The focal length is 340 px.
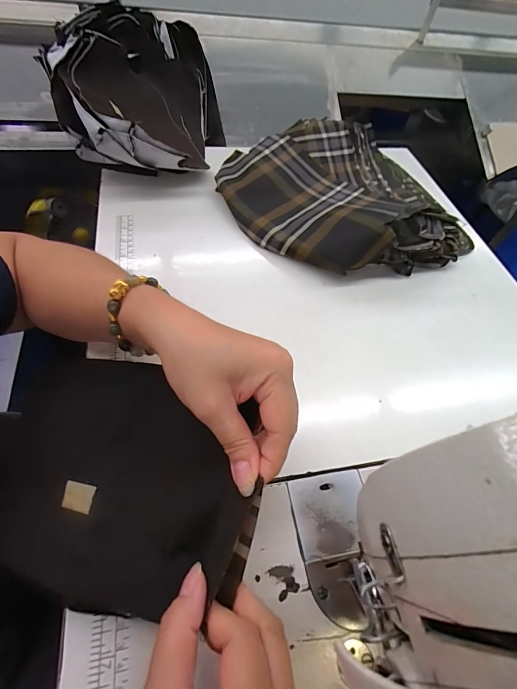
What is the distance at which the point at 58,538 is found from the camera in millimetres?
242

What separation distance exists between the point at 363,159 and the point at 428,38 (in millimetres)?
613

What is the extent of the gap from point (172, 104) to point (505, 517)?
26.43 inches

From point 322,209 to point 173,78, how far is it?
0.38 m

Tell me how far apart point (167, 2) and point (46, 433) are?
2.890ft

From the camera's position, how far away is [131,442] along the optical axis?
10.42 inches

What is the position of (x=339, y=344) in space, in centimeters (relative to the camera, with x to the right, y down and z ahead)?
(9.4, -0.1, 40.3)

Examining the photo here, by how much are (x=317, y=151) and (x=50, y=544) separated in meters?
0.54

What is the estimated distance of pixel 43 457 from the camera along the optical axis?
28.5cm

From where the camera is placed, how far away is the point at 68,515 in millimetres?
252

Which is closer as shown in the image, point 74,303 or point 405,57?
point 74,303

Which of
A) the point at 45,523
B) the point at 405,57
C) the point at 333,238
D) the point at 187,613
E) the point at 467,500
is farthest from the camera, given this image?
the point at 405,57

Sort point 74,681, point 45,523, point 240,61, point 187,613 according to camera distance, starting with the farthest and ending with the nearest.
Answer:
1. point 240,61
2. point 45,523
3. point 74,681
4. point 187,613

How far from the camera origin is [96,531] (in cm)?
24.2

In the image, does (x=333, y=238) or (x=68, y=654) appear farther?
(x=333, y=238)

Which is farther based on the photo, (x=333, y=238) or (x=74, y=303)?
(x=333, y=238)

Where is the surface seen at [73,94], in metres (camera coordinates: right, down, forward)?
(-0.236, -0.320, 0.403)

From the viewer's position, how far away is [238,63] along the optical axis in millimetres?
698

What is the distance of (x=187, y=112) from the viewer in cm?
55.1

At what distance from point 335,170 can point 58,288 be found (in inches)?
16.19

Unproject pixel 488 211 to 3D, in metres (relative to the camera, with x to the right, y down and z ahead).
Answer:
(0.743, -0.438, 1.127)

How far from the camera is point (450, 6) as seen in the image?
0.76 metres

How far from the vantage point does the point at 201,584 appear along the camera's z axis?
0.660 feet
